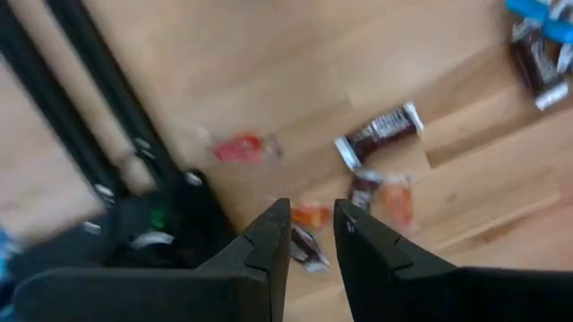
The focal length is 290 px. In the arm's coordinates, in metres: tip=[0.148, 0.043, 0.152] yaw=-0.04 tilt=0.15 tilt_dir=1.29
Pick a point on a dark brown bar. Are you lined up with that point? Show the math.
Dark brown bar: pixel (380, 133)
Going straight down, the gripper lands at: (293, 146)
Gap right in the picture ≈ 0.084 m
Gap up in the picture ≈ 0.012 m
Picture right, in the arm's axes = (cos(yaw), sin(yaw)) = (cos(-0.04), sin(-0.04)) = (0.999, -0.040)
Picture up, in the arm's axes = (-sin(yaw), cos(yaw)) = (0.040, 0.999)
Move = gap right × picture right + gap up × picture up = 0.084 × (0.999, -0.040) + 0.012 × (0.040, 0.999) = (0.084, 0.009) m
Target = tip + move = (0.148, 0.043) + (0.084, 0.009) = (0.232, 0.052) m
Length of the move = √(0.084² + 0.009²) = 0.084 m
Lined up (within 0.02 m)? 0.084 ≥ 0.02, so no
